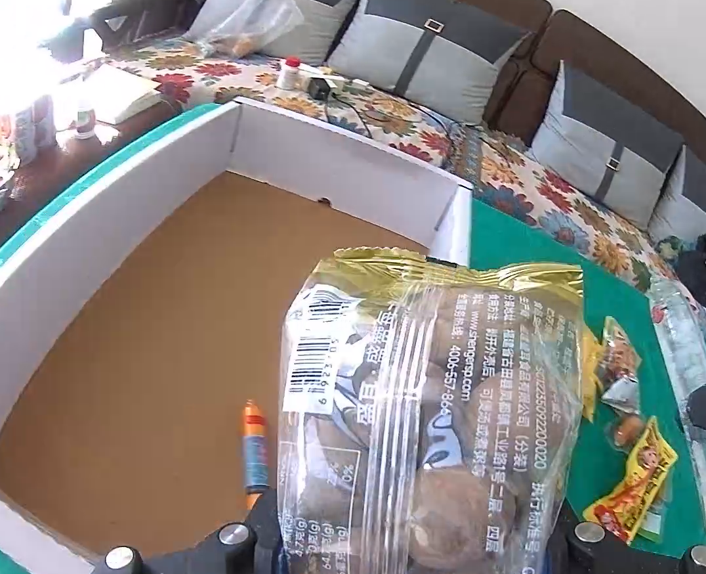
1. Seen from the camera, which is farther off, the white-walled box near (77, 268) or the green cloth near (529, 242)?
The green cloth
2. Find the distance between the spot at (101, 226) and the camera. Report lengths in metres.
0.298m
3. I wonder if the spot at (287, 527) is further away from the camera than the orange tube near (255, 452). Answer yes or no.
No
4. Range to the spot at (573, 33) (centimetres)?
111.2cm
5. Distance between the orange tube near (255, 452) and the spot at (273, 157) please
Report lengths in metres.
0.363m
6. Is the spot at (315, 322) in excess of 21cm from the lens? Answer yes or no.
No
